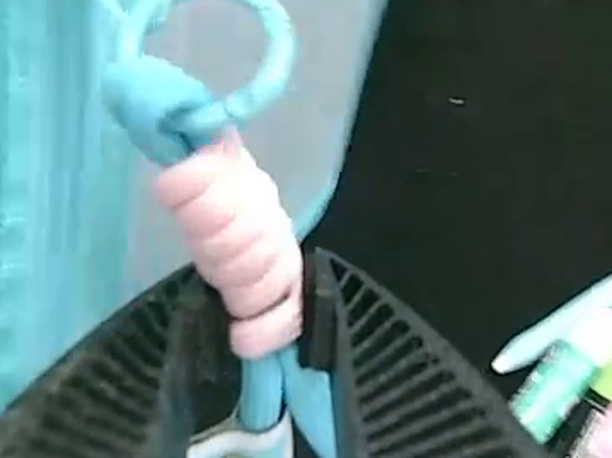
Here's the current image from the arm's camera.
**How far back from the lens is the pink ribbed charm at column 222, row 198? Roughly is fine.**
~0.11 m.

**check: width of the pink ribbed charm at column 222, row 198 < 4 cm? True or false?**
True.

